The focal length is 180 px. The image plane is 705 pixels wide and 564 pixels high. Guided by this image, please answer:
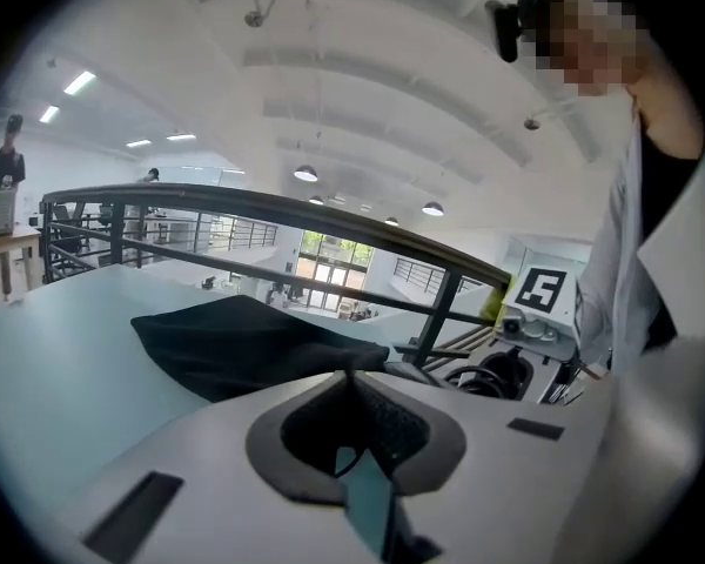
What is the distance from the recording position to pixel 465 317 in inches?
26.06

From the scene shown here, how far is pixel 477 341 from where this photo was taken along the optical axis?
2.524 meters

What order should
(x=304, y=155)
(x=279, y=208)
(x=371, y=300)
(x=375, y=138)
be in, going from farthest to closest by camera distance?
(x=304, y=155), (x=375, y=138), (x=371, y=300), (x=279, y=208)

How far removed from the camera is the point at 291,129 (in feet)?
10.806

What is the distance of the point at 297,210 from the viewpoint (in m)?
0.455

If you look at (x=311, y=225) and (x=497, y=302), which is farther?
(x=497, y=302)

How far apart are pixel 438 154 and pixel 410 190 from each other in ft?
5.514

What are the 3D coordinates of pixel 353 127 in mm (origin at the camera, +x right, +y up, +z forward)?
(37, 3272, 3076)

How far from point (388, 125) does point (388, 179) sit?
184.5cm

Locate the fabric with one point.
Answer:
(234, 342)

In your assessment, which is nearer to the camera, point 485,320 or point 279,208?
point 279,208

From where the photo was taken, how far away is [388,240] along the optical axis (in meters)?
0.517

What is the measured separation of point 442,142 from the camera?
2.882 m

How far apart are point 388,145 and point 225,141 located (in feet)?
10.896

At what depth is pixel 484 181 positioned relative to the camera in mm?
3438

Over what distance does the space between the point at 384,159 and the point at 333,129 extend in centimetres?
141.5

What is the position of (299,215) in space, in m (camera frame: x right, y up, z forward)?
(-0.146, 0.184, 0.460)

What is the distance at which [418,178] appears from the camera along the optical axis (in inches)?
166.03
